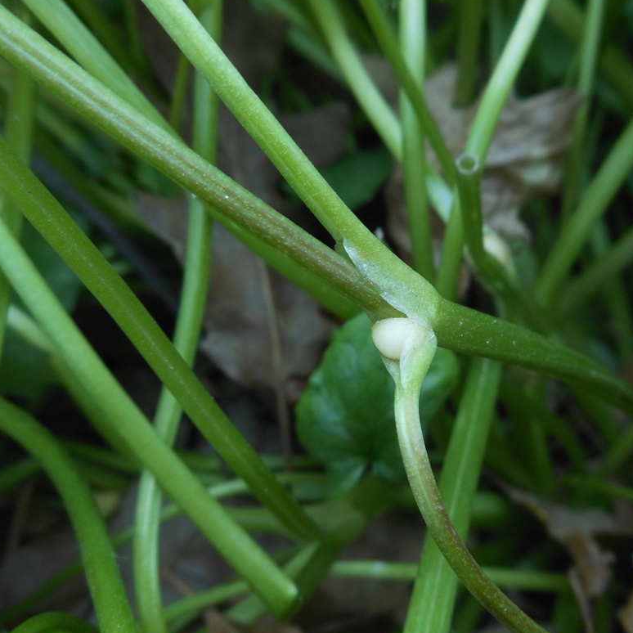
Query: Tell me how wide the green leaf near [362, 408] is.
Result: About 0.015m.
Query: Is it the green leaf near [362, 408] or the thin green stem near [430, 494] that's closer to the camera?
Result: The thin green stem.
